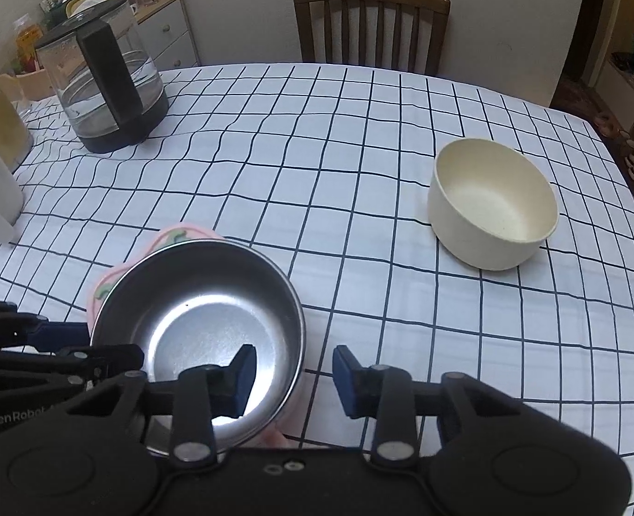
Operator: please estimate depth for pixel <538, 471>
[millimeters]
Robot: 43
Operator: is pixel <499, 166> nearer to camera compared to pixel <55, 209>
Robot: Yes
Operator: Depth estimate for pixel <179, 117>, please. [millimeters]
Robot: 402
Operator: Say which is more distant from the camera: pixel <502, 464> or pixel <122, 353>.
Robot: pixel <122, 353>
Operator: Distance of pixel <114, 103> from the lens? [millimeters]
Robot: 285
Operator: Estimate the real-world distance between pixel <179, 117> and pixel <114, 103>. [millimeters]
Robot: 123
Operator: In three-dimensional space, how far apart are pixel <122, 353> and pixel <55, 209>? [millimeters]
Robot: 298
